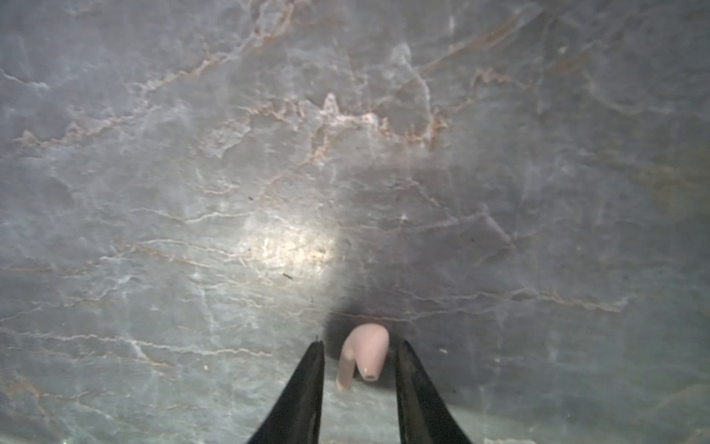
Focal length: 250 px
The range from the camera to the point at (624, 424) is 3 inches.
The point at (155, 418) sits 5 inches from the camera.
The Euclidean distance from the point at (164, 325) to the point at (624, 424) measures 7 inches.
